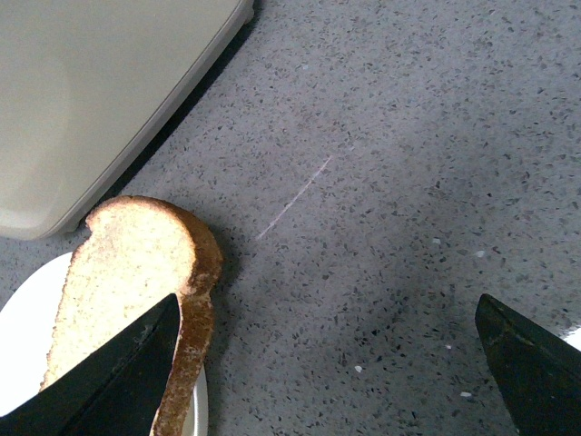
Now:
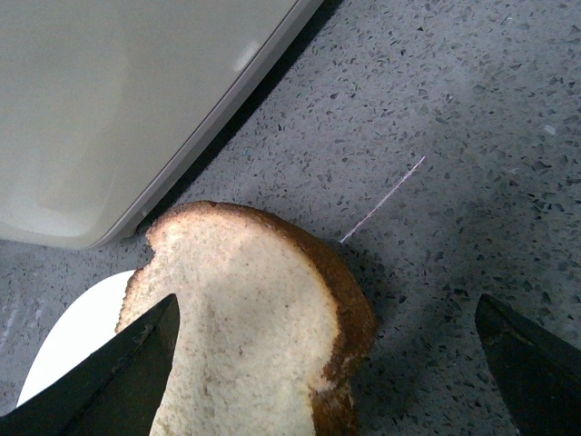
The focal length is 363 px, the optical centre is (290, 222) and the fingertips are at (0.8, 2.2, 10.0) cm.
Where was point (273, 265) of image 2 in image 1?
[165, 230]
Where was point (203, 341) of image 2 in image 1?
[124, 284]
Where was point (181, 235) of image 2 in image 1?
[111, 218]
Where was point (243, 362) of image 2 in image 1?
[148, 290]
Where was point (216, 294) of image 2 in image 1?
[132, 253]
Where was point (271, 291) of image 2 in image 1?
[164, 245]
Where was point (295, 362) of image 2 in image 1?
[175, 282]
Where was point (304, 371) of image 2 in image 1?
[179, 286]
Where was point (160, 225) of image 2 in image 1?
[96, 213]
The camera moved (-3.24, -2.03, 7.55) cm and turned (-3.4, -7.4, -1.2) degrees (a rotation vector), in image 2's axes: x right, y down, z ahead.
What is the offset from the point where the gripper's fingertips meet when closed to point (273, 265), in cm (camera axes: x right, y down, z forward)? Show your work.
In image 1: (165, 230)
Lens distortion: small
Corrected for the turn = (165, 230) rotated by (3.4, 7.4, 1.2) degrees = (216, 206)
Shift in y = 206 - 265 = -59 px
Pixels from centre = 206 - 222 = -16 px
Depth = (focal length * move down - pixels from centre * move ahead) / shift = (363 * (-2.03) - (-16) * 7.55) / (-59) = (-736.89 - (-120.8)) / (-59) = -616.09 / (-59) = 10.4 cm
Right of the camera = (x - centre x) * depth / focal length = (273 - 290) * 10.4 / 363 = -0.5 cm
Down from the camera = (y - centre y) * depth / focal length = (265 - 222) * 10.4 / 363 = 1.2 cm
Offset = (right, down, depth) - fingertips = (-0.5, 1.2, 10.4) - (0.8, 2.2, 10.0) = (-1.3, -1.0, 0.4) cm
Between the fingers? maybe
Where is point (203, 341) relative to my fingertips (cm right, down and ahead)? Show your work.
In image 1: (124, 284)
Lens distortion: small
Corrected for the turn = (124, 284) rotated by (3.4, 7.4, 1.2) degrees = (178, 257)
Shift in y = 257 - 341 = -84 px
Pixels from centre = 257 - 222 = 35 px
Depth = (focal length * move down - pixels from centre * move ahead) / shift = (363 * (-2.03) - 35 * 7.55) / (-84) = (-736.89 - 264.25) / (-84) = -1001.14 / (-84) = 11.9 cm
Right of the camera = (x - centre x) * depth / focal length = (203 - 290) * 11.9 / 363 = -2.9 cm
Down from the camera = (y - centre y) * depth / focal length = (341 - 222) * 11.9 / 363 = 3.9 cm
Offset = (right, down, depth) - fingertips = (-2.9, 3.9, 11.9) - (0.8, 2.2, 10.0) = (-3.7, 1.7, 1.9) cm
Between the fingers? no
